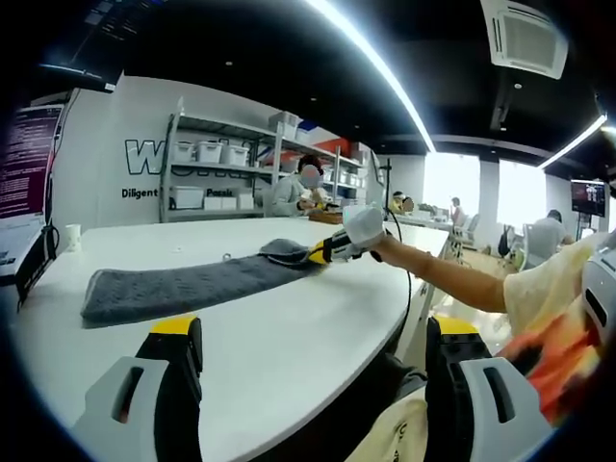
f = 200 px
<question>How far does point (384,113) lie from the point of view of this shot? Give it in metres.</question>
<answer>3.56</answer>
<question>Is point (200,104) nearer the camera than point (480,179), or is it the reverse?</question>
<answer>point (200,104)</answer>
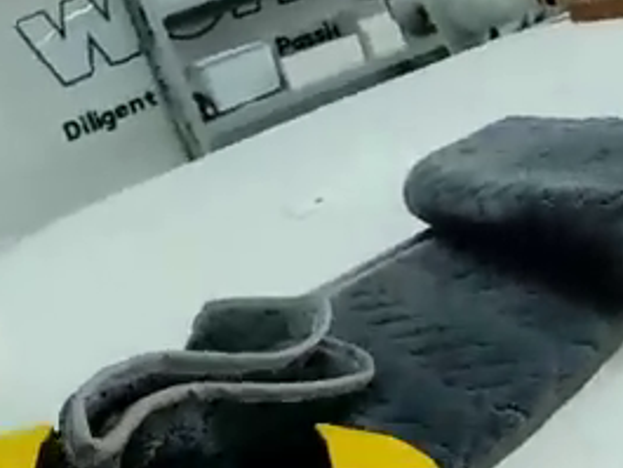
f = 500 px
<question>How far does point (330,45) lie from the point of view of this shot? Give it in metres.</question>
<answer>2.44</answer>
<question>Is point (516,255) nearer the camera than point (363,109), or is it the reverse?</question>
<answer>point (516,255)</answer>
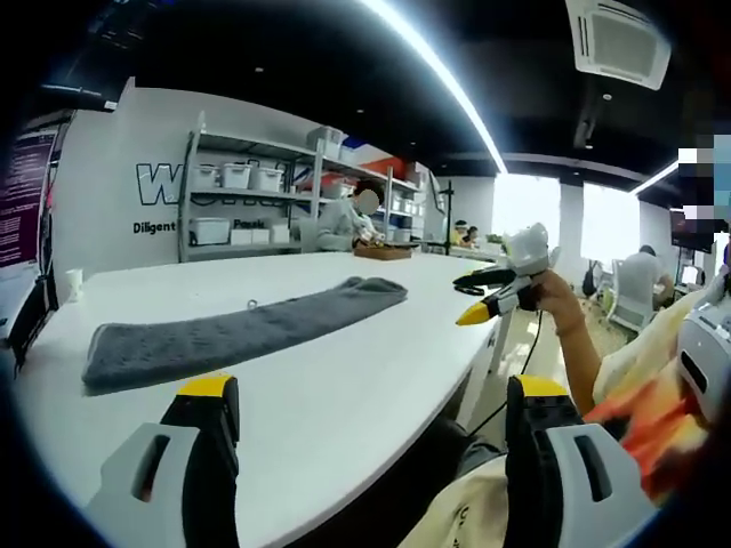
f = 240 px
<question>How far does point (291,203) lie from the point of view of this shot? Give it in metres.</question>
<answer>3.09</answer>
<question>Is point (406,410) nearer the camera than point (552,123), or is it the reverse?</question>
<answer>point (406,410)</answer>
